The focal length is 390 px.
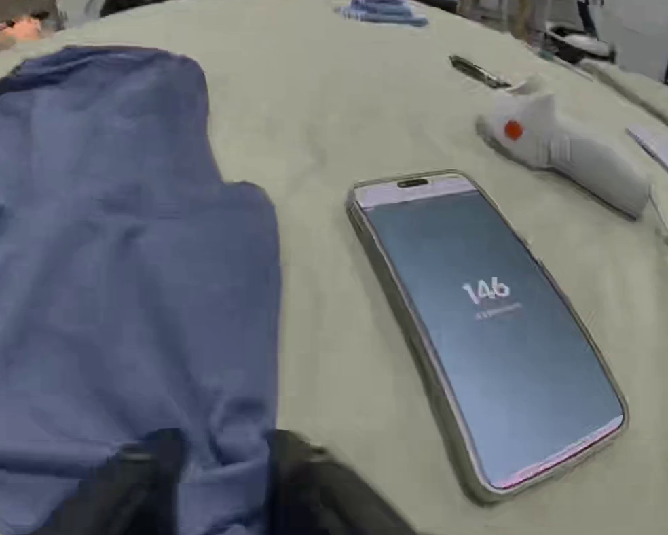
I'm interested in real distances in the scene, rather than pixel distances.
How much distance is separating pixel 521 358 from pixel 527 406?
1.9 cm

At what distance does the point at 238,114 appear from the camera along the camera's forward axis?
26.9 cm

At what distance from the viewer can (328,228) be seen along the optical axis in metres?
0.187

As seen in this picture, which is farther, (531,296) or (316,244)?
(316,244)

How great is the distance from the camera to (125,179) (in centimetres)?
19.4

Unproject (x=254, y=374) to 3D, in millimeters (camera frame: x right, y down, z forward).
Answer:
(-26, 37, 127)

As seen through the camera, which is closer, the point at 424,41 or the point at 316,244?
the point at 316,244

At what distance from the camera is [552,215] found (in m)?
0.210

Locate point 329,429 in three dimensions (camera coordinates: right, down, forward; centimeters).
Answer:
(0.1, 5.3, 12.2)

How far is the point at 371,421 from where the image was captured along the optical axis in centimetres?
12.5

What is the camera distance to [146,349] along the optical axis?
126 mm

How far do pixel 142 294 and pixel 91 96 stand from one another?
246mm

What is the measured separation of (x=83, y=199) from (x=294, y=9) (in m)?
0.608

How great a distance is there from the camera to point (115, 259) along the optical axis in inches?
6.03

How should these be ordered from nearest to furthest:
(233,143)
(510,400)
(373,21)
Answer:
(510,400) < (233,143) < (373,21)

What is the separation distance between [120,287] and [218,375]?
6.1 centimetres

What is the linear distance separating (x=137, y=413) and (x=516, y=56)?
2.060 feet

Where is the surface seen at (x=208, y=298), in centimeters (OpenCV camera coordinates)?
(-4.8, 1.2, 14.4)

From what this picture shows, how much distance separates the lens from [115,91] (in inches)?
10.58

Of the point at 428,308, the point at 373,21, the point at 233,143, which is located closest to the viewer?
the point at 428,308

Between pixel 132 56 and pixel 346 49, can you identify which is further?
pixel 346 49

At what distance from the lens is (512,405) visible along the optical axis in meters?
0.124

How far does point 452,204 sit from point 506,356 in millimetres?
85
